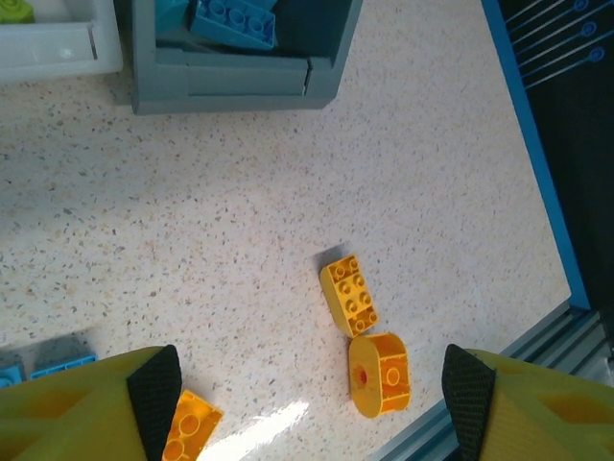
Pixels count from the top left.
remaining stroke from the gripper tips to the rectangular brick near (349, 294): 18.3 cm
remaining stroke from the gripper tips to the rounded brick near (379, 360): 14.3 cm
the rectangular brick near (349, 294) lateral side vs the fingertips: Right
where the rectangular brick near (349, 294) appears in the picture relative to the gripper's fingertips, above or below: Above
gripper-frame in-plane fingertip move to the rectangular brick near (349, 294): Right: 3.0 cm, then down: 11.4 cm
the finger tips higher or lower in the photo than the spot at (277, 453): Higher
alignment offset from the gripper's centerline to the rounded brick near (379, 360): Right: 5.2 cm, then down: 14.6 cm
